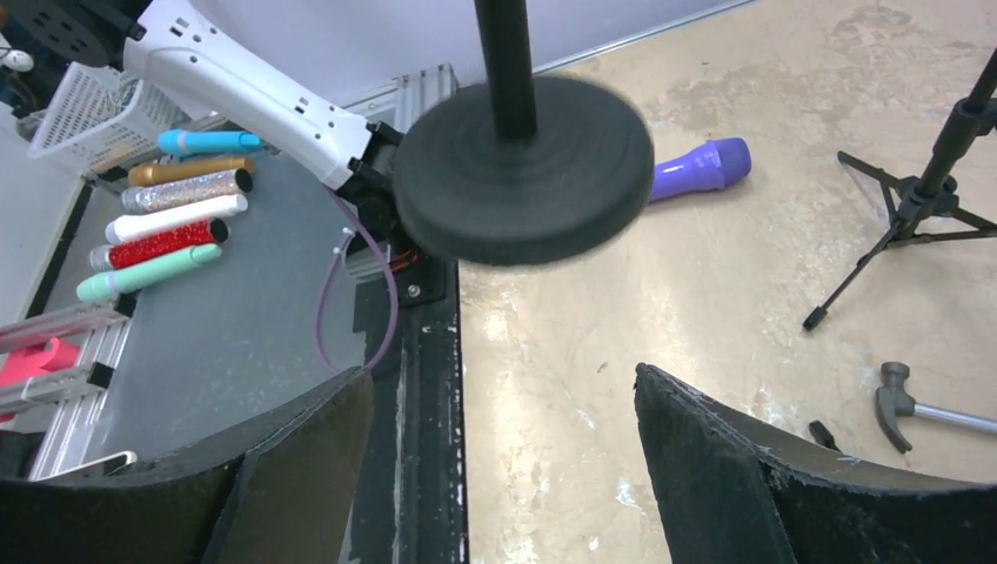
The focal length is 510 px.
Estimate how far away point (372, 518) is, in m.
0.470
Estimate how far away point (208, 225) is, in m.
0.724
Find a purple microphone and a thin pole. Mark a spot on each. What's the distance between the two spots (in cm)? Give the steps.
Purple microphone: at (711, 167), depth ≈ 49.4 cm
Thin pole: at (503, 28), depth ≈ 16.1 cm
Offset across the image ≈ 20.3 cm
Depth offset = 49.4 - 16.1 = 33.3 cm
Total distance = sqrt(offset across the image^2 + depth offset^2) = sqrt(20.3^2 + 33.3^2) = 39.0 cm
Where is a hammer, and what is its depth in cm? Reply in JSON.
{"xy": [895, 402], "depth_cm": 37.5}
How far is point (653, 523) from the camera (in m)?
0.401
